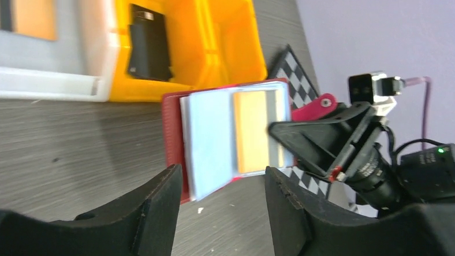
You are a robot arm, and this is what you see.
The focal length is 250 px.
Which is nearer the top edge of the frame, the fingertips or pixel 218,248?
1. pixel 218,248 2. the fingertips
2.
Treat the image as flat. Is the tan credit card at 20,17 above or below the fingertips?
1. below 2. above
2.
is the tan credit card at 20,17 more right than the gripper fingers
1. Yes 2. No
2.
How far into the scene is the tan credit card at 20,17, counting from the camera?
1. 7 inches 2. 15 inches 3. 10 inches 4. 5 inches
3.
